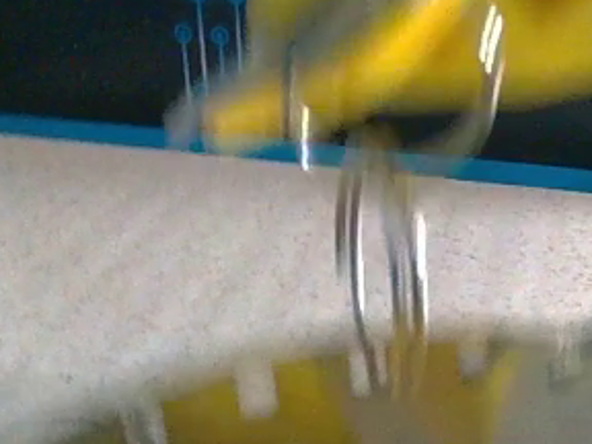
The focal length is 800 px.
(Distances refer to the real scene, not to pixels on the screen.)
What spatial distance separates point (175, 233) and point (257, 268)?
8.2cm

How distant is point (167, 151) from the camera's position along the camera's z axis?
29.64 inches

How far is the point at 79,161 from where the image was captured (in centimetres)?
74.0

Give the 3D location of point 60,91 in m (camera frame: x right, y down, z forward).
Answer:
(-0.230, -0.130, 0.845)

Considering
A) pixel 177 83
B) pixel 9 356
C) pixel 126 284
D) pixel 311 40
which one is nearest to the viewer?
pixel 311 40

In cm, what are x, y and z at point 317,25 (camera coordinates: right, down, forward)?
(0.2, -1.8, 7.6)

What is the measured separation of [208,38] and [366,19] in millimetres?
713

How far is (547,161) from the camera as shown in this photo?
2.310 ft

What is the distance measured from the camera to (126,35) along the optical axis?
792mm

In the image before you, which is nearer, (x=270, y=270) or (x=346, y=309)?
(x=346, y=309)

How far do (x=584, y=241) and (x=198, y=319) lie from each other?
0.280m

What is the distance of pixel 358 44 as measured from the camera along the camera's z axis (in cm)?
7.4

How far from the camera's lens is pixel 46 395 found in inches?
17.76

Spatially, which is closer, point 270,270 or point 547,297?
point 547,297

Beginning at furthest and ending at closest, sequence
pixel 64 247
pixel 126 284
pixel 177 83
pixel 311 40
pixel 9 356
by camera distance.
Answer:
1. pixel 177 83
2. pixel 64 247
3. pixel 126 284
4. pixel 9 356
5. pixel 311 40

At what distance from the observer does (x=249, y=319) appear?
19.79 inches

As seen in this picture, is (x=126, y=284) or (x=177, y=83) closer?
(x=126, y=284)

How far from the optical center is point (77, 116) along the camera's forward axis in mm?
852

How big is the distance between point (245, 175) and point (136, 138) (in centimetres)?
15.9

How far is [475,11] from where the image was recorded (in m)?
0.075

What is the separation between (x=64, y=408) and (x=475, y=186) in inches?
14.54

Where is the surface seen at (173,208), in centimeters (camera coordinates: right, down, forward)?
(-9.3, -1.0, 64.7)

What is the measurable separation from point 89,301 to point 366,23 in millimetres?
484
